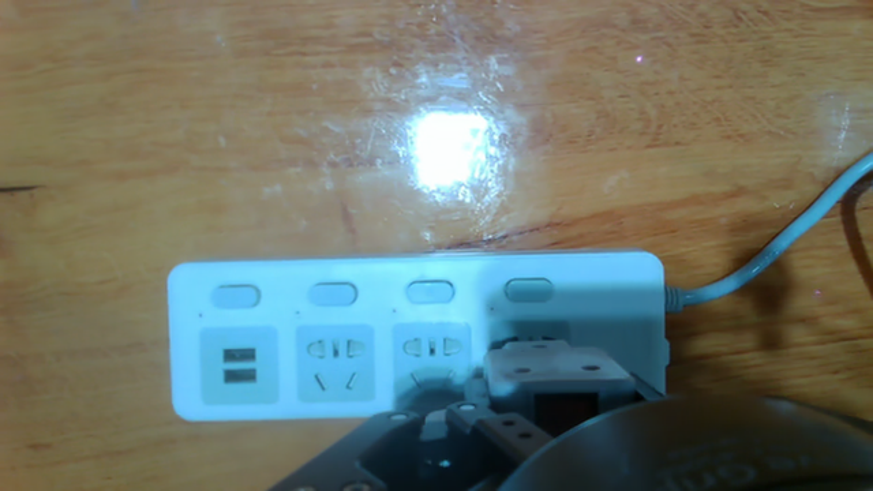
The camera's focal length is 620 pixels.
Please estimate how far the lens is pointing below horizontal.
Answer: 86 degrees
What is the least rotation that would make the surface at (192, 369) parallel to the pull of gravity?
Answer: 89 degrees
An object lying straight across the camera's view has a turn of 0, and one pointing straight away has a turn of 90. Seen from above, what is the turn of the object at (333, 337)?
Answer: 2 degrees
